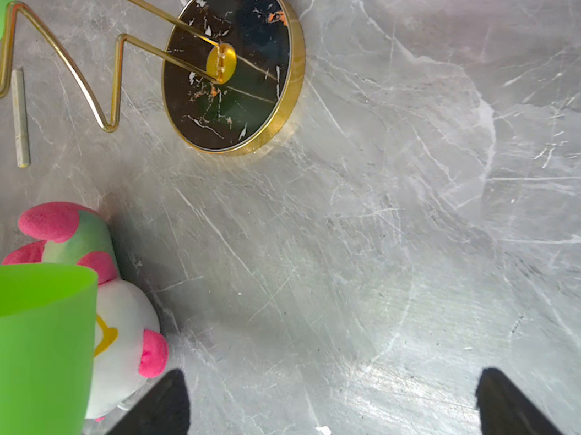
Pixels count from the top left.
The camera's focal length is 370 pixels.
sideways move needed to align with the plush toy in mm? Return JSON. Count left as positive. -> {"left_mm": 175}
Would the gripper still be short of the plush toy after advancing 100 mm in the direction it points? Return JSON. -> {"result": true}
